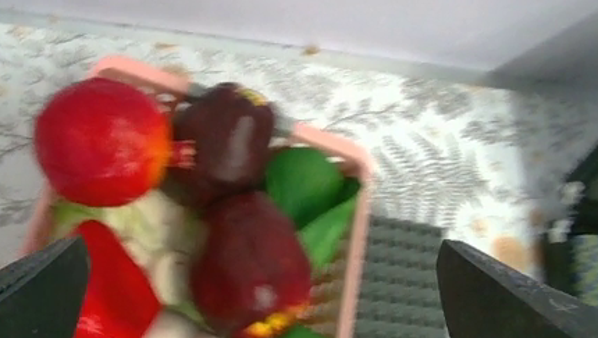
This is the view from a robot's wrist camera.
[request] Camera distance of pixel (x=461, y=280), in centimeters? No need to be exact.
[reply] The depth is 13 centimeters.
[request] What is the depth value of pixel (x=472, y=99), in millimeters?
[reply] 628 millimeters, roughly.
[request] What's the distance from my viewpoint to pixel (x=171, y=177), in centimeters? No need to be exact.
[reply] Its depth is about 36 centimeters.
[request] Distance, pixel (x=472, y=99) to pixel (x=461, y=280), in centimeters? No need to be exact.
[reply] I'd say 53 centimeters.
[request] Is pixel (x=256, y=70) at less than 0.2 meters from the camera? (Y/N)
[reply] N
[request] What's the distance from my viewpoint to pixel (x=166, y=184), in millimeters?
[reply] 368 millimeters or so.
